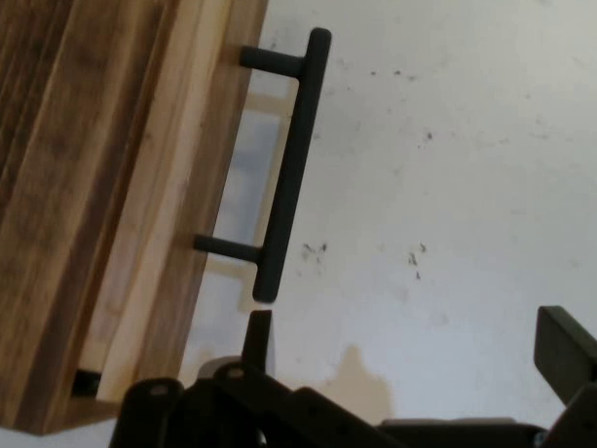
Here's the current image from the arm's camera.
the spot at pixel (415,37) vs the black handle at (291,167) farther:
The spot at pixel (415,37)
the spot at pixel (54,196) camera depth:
28.8 centimetres
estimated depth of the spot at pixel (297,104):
37.3 centimetres
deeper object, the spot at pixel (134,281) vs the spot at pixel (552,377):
The spot at pixel (134,281)
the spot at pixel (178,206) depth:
30.8 centimetres
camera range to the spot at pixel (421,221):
42.6 centimetres
